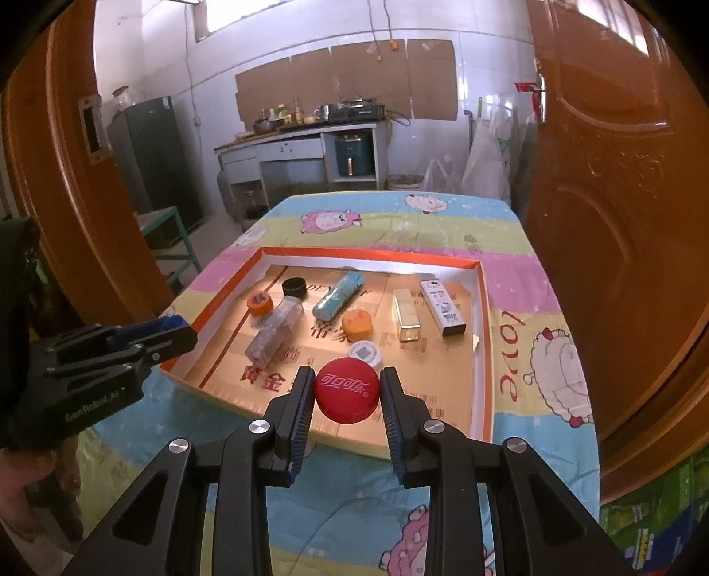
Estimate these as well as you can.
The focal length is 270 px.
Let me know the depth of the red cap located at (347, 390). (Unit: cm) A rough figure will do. Its depth is about 11cm.
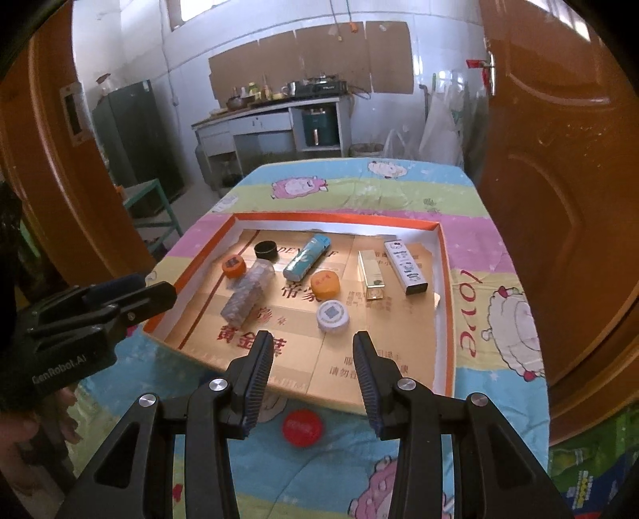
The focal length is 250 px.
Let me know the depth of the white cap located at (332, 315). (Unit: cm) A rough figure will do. Its depth is about 22cm.
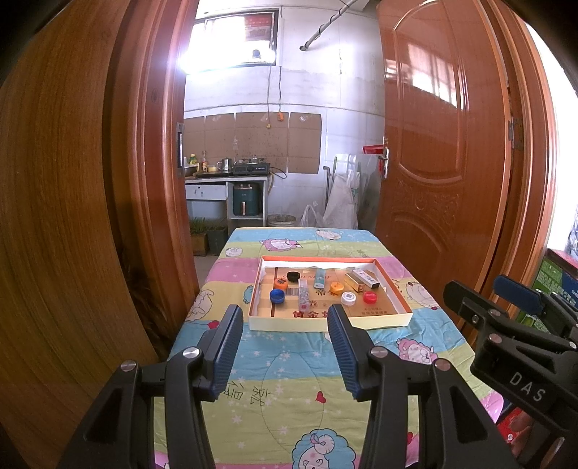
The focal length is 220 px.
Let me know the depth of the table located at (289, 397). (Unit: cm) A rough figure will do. Its depth is about 25cm.
